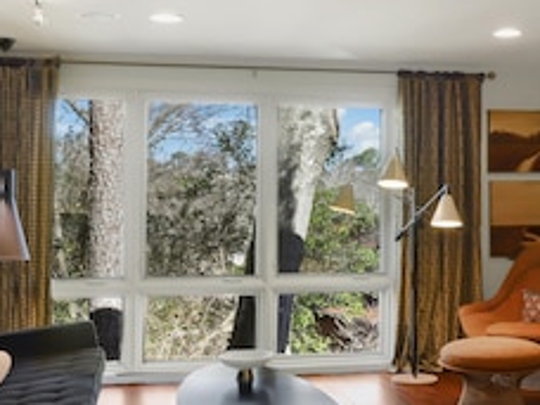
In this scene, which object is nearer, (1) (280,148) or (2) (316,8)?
(2) (316,8)

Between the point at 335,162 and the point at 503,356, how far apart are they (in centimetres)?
215

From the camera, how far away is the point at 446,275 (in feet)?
20.7

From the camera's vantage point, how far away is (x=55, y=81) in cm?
602

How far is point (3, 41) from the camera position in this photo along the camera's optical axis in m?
5.69

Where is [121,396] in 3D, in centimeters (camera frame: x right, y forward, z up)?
(-95, 581, -127)

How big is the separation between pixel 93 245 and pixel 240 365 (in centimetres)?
213

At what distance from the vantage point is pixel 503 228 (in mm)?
6395

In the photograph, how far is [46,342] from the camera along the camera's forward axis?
5.14 m

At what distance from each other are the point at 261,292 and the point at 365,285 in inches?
31.3

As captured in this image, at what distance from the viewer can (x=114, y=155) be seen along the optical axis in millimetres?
6272

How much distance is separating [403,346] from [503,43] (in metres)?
2.40

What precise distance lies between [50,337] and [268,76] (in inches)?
94.4

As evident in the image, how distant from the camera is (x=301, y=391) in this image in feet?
14.3

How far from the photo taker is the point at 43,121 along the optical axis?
598cm

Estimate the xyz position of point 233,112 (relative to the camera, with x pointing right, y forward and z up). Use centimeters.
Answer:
(-25, 636, 67)

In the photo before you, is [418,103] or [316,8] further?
[418,103]

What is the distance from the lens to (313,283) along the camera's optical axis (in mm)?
6393

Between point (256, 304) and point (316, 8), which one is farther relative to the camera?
point (256, 304)

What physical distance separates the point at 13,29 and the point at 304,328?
9.52 ft

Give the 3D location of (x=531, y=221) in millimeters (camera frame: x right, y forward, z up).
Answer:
(2052, 6409, -151)
